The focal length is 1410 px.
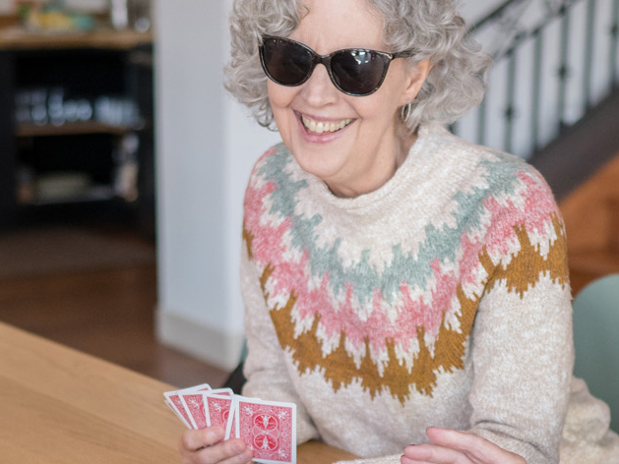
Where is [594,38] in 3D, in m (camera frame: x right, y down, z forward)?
(1.04, -0.71, 5.21)

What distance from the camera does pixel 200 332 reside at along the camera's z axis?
4.72m

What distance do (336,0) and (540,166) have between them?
3165mm

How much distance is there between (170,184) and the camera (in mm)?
4788

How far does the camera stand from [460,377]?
171 cm

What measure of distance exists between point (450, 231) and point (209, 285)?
3.03 meters

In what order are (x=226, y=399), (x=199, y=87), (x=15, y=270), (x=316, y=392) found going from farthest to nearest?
1. (x=15, y=270)
2. (x=199, y=87)
3. (x=316, y=392)
4. (x=226, y=399)

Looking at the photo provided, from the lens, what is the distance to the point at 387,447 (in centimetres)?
180

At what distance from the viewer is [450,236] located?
5.54ft

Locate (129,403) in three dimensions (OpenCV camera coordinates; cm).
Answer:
(-23, 22, 181)

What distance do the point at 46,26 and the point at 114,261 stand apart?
4.51 feet

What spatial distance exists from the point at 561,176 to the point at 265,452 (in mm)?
3316

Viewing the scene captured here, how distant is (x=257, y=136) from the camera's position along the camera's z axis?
449 cm

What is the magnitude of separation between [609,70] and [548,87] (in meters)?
0.24

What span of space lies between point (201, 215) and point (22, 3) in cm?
290

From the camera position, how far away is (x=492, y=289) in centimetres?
164

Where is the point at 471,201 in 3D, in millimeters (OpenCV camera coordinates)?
(193, -37, 1688)

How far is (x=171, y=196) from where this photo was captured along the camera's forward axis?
4.80 m

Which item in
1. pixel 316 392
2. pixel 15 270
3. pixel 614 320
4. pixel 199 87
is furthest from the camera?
pixel 15 270

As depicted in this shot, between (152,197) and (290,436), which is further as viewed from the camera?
(152,197)

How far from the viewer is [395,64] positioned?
1.74m

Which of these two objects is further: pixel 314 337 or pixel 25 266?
pixel 25 266

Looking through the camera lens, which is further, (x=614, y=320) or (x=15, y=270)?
(x=15, y=270)
